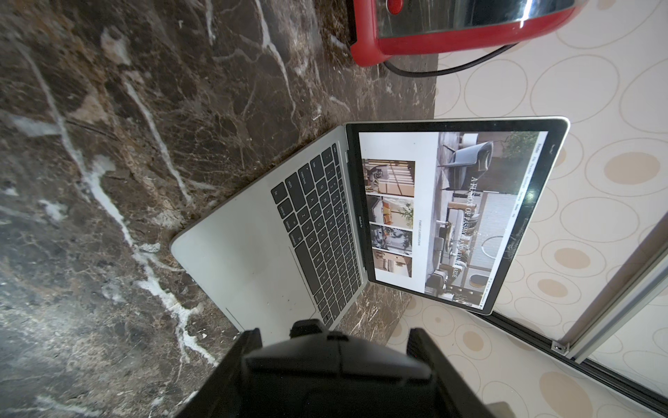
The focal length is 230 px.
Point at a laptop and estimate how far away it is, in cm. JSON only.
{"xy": [400, 205], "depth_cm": 31.8}
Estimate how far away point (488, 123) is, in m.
0.22
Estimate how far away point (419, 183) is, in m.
0.28
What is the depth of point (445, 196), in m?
0.28
